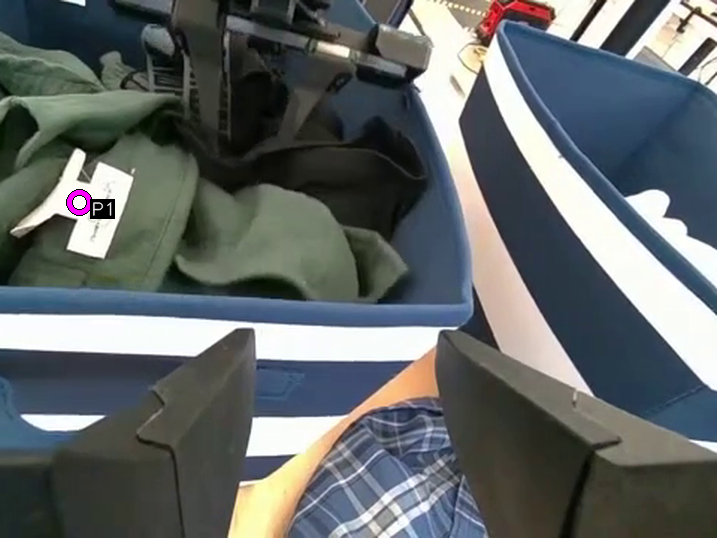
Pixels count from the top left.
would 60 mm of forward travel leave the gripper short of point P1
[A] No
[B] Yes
B
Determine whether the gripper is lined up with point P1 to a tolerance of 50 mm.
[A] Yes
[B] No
B
